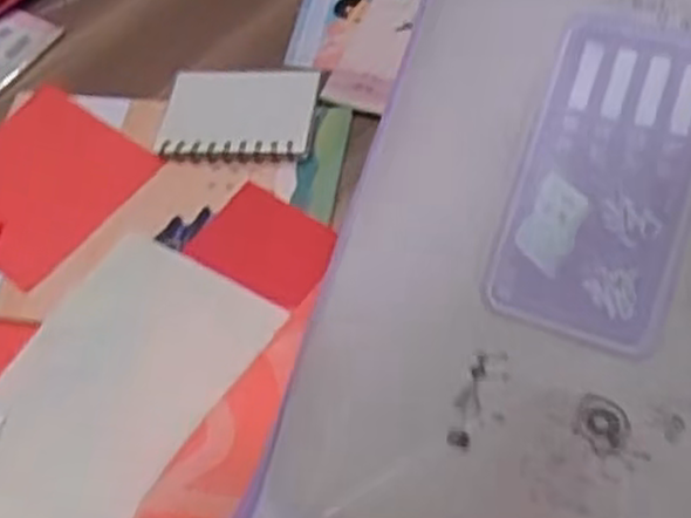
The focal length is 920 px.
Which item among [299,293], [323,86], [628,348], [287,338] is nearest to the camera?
[628,348]

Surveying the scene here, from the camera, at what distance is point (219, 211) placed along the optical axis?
0.716 meters

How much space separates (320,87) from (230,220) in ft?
0.522

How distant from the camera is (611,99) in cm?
27.4

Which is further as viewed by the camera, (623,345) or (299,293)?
(299,293)

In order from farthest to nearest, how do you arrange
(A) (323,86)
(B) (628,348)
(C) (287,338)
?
(A) (323,86) → (C) (287,338) → (B) (628,348)

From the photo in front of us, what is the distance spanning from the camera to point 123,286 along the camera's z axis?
0.703m

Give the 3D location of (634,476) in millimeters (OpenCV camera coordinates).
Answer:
(82, 61, 263)

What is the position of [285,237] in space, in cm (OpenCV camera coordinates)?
(-4.3, -1.7, 68.1)

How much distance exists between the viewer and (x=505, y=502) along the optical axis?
0.282 meters

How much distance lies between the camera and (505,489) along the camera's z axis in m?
0.281

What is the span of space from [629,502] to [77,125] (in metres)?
0.636

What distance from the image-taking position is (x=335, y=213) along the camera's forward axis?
0.738m

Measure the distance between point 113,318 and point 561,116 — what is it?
48.4 cm

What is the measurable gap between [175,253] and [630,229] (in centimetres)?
49.3

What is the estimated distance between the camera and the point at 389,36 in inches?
30.88

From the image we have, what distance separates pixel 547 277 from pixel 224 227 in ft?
1.451

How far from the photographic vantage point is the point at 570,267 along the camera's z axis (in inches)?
10.71

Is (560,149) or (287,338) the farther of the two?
(287,338)

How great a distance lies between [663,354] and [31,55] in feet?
2.420

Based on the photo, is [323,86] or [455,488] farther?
[323,86]

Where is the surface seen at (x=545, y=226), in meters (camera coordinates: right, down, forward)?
(0.061, -0.010, 0.277)

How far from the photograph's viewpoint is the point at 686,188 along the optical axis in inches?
10.37
